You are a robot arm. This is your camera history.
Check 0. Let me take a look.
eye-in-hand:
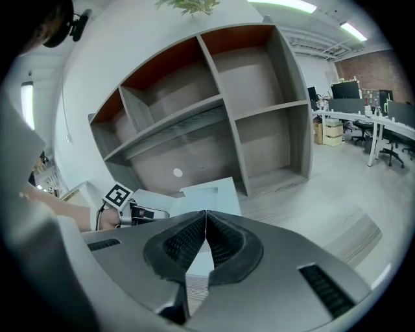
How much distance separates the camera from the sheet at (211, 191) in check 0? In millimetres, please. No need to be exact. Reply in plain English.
Somewhere near 384 millimetres.
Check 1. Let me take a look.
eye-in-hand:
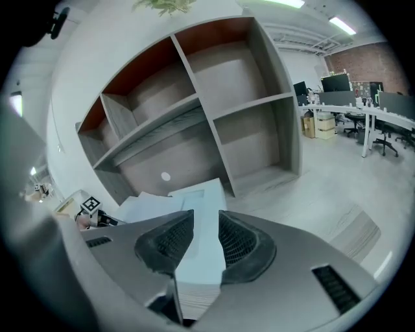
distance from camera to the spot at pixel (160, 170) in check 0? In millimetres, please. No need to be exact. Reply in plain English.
494 millimetres from the camera.
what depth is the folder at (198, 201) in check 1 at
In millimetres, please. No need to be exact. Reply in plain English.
362 millimetres, roughly.
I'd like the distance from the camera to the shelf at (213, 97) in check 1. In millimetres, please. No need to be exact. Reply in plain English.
318 millimetres from the camera.
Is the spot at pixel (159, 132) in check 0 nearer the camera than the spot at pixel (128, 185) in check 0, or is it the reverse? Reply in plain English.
The closer one is the spot at pixel (159, 132) in check 0.
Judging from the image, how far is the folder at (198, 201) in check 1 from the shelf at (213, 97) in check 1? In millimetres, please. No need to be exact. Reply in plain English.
I get 394 millimetres.
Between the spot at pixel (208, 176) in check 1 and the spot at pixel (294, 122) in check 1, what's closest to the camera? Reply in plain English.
The spot at pixel (294, 122) in check 1 is closest.
